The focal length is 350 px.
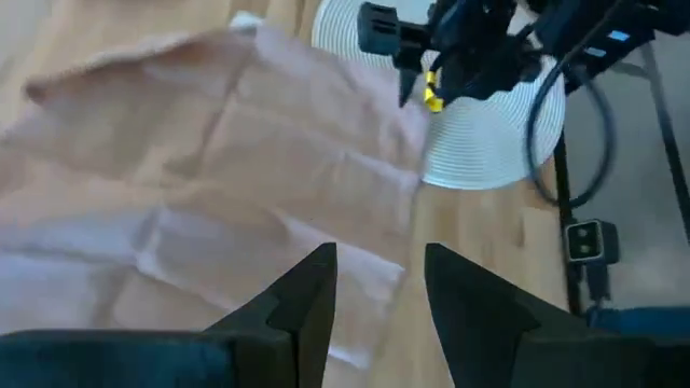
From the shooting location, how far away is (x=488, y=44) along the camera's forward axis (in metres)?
0.285

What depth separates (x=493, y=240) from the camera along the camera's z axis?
410 millimetres

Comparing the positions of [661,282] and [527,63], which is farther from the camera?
[661,282]

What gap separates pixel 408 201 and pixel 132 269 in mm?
286

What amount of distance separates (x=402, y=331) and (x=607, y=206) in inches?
57.65

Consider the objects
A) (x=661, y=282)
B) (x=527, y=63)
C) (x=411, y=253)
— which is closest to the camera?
(x=527, y=63)

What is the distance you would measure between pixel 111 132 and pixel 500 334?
1.308ft

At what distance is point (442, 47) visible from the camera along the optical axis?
30.9cm

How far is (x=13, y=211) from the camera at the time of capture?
308 millimetres

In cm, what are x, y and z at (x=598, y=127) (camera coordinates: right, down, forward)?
(111.9, -31.1, 153.9)

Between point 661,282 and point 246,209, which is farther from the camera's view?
point 661,282

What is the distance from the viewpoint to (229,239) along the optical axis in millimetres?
343

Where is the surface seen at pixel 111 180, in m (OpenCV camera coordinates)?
(-0.228, -0.016, 0.334)

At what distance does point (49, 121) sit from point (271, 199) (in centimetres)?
22.7

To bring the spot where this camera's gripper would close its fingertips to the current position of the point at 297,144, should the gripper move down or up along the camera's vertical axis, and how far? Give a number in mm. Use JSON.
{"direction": "up", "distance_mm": 77}

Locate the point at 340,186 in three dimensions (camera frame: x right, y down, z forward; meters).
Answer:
(-0.008, -0.012, 0.386)

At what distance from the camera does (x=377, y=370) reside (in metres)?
0.339

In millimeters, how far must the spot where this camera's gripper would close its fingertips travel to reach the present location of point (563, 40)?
230

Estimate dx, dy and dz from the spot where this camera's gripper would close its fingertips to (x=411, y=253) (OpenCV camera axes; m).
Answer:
(0.059, 0.043, 0.272)

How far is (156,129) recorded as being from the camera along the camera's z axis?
1.176 ft

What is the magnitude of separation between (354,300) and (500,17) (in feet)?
0.948

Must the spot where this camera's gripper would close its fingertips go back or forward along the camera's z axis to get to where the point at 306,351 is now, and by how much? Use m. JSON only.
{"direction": "back", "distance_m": 0.045}

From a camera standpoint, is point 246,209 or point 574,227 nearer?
point 246,209

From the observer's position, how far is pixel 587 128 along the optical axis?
1.522m

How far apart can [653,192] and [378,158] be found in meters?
1.684

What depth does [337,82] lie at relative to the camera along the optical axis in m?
0.424

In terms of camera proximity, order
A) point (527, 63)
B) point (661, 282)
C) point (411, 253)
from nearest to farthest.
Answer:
point (527, 63), point (411, 253), point (661, 282)
